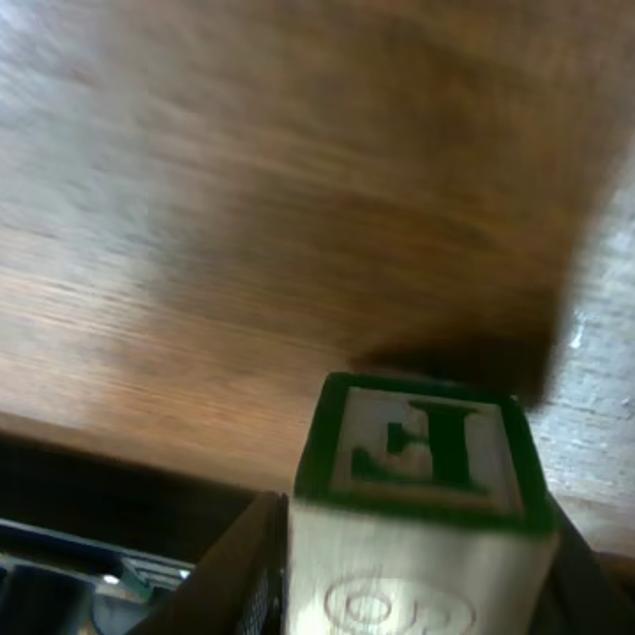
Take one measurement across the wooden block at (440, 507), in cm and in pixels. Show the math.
Real size ≈ 3.0 cm
Edges: (292, 503), (554, 511)
Size in pixels = √((554 - 292)² + (511 - 503)²) = 262 px
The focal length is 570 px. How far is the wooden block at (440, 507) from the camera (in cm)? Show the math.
Distance = focal length · real size / size in pixels = 570 · 3.0 / 262 = 6.5 cm
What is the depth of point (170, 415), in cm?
12.1
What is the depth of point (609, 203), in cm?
5.7
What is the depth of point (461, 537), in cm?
6.3
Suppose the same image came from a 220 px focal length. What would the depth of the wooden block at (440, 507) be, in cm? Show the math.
Distance = focal length · real size / size in pixels = 220 · 3.0 / 262 = 2.5 cm
